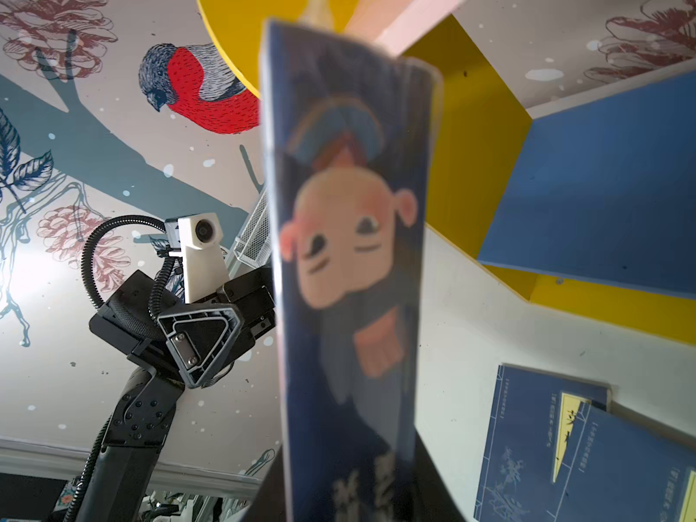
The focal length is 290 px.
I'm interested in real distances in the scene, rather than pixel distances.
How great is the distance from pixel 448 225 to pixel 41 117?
2.283 feet

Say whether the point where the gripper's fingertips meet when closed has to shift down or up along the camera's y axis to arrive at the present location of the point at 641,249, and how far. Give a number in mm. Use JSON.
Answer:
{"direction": "up", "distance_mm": 58}

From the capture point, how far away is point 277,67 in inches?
1.70

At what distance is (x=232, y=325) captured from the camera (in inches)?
9.33

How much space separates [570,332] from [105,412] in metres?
0.85

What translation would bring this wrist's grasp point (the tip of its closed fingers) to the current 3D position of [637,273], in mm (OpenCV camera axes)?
(236, -40, 140)

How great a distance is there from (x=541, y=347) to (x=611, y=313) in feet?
0.30

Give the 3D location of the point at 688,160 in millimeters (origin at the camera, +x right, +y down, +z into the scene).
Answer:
(283, -78, 237)

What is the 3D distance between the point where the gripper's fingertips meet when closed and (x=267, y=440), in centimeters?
80.0

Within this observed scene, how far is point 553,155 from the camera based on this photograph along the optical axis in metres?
0.34

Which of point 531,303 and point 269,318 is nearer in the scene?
point 269,318

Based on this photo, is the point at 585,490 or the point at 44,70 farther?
the point at 44,70

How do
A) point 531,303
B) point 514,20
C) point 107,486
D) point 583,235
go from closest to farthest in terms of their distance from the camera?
point 583,235 < point 107,486 < point 531,303 < point 514,20

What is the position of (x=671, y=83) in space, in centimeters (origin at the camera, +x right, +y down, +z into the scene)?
(30.6, -15.7, 26.9)

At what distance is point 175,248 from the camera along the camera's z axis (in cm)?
30.0

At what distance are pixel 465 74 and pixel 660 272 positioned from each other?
0.862ft

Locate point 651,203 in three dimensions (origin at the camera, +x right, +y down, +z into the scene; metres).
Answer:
(0.260, -0.046, 0.245)

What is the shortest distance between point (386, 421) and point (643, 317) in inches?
16.34

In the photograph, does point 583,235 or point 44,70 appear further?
point 44,70

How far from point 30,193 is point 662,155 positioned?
34.45 inches

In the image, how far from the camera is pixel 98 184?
55.4 cm

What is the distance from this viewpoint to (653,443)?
0.27 meters

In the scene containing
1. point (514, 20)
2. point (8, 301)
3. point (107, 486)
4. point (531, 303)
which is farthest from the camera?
point (8, 301)

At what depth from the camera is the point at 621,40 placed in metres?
0.44

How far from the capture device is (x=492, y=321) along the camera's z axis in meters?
0.48

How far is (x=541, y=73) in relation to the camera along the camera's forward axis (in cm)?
54.9

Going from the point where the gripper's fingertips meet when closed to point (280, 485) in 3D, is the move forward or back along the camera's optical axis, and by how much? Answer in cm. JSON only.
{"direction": "back", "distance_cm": 3.1}
